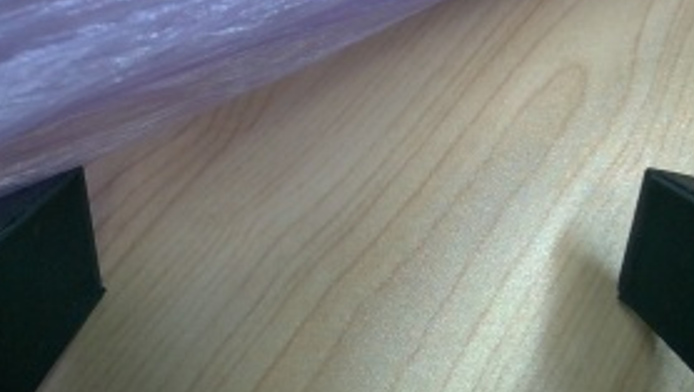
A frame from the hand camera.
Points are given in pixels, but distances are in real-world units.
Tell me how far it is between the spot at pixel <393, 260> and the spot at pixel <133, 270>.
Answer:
4.7 cm
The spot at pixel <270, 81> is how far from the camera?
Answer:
11.4 cm
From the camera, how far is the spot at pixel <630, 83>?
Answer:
11.9 cm
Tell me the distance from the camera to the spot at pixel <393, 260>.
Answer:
10.0 cm
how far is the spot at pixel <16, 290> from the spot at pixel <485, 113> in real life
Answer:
9.0 cm
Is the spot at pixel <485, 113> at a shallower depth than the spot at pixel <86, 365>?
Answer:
no
